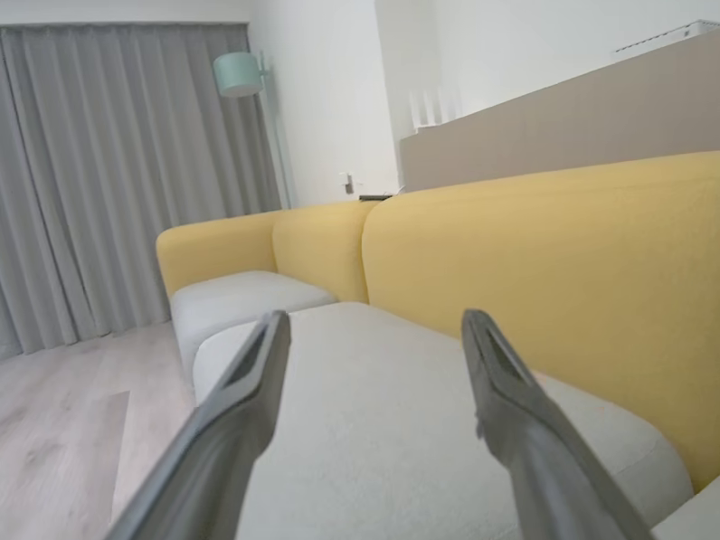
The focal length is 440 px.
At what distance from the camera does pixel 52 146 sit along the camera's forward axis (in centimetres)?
287.6

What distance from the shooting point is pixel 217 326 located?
1459mm

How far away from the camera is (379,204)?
4.858 ft

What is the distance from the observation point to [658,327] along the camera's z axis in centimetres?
61.2

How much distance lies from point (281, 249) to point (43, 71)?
6.563 feet

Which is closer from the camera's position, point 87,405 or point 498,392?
point 498,392

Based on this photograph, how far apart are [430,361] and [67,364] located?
2.42 metres

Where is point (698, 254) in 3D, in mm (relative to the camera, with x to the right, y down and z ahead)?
(446, -21, 561)

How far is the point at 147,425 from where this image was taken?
155.0 cm

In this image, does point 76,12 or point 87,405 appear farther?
point 76,12

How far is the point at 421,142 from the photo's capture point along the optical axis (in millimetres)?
1643

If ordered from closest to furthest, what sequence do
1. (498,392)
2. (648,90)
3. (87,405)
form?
(498,392)
(648,90)
(87,405)

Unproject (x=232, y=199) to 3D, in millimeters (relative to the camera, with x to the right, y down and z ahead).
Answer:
(-955, -527, 3373)

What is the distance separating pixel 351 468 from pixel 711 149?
84.6 centimetres

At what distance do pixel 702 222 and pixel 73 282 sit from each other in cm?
336.6

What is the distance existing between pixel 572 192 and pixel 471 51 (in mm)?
1167

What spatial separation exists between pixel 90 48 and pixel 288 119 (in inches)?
55.08

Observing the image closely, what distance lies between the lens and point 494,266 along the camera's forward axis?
35.95 inches

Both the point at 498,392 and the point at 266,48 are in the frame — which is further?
the point at 266,48

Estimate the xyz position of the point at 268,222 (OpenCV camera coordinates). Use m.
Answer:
(-0.527, -0.275, 2.591)

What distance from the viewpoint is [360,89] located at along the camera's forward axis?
6.423 ft

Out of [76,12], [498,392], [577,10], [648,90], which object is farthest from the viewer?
[76,12]

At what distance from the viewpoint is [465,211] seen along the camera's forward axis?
40.09 inches
